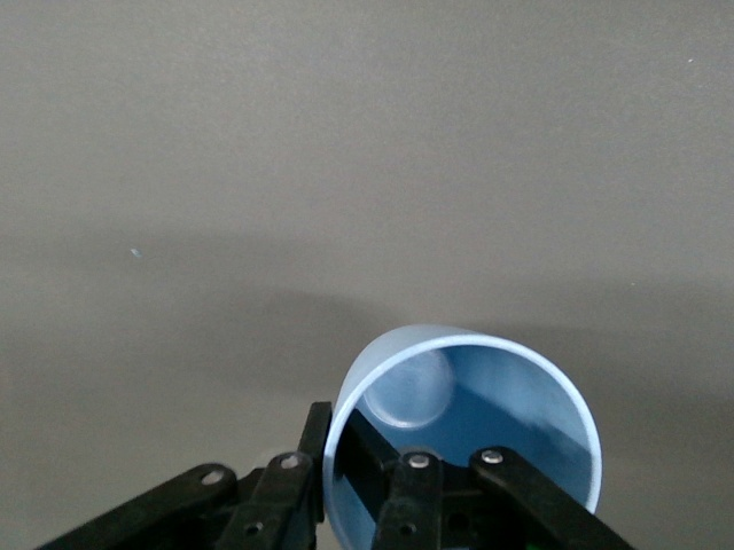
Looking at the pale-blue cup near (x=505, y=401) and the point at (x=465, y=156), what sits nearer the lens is the pale-blue cup near (x=505, y=401).
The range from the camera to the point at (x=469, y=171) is 26.4 cm.
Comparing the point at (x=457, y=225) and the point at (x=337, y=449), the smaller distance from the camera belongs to the point at (x=337, y=449).
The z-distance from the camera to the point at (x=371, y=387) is 23.1 cm.
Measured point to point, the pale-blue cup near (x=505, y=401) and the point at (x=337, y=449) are 8.2 cm apart.
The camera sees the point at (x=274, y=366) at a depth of 32.0 cm.
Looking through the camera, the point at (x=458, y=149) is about 26.2 cm away.
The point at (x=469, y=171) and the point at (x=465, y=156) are 0.9 cm apart.
